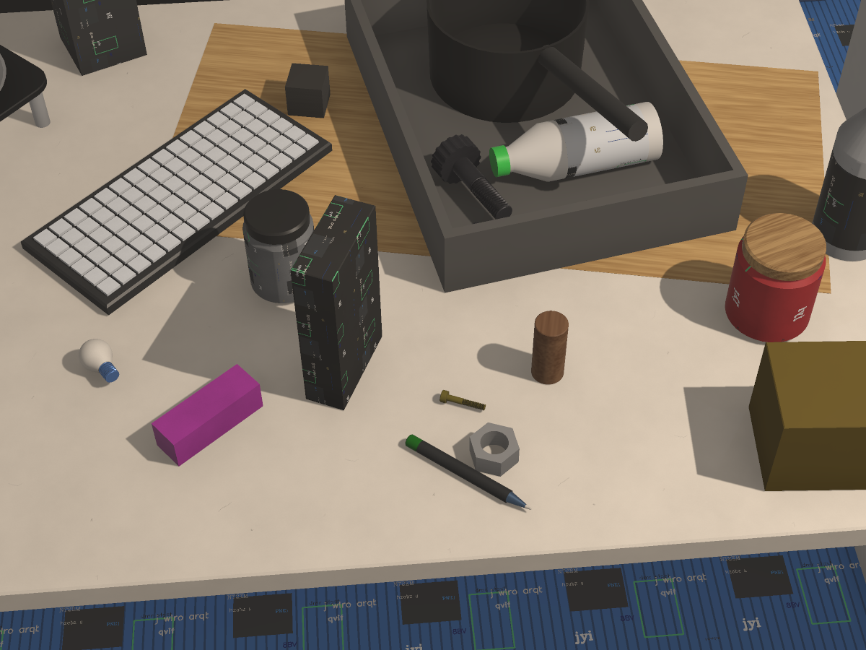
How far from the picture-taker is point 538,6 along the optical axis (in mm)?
1607

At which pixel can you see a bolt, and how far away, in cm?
[460,401], 129.1 cm

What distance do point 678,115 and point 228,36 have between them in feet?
1.689

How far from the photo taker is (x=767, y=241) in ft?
4.224

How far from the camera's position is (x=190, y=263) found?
4.632 ft

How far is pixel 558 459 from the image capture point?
4.133 feet

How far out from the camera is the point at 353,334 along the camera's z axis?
1.258 m

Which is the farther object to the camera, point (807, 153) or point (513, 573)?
point (513, 573)

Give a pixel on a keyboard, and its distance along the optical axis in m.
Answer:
[174, 200], 1.443 m

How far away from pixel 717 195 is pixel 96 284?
598 millimetres

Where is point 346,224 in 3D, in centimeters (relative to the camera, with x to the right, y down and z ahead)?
(-7.2, -8.4, 120.4)

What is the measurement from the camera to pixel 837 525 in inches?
47.83

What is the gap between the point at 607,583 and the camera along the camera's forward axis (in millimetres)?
1901

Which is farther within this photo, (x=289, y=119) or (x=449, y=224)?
(x=289, y=119)

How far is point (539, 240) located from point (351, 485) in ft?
0.990

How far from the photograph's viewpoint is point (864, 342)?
122.3cm

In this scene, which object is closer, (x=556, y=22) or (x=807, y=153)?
(x=807, y=153)

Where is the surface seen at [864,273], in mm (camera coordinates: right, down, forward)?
(416, -50, 1398)

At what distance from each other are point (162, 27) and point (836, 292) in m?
0.802
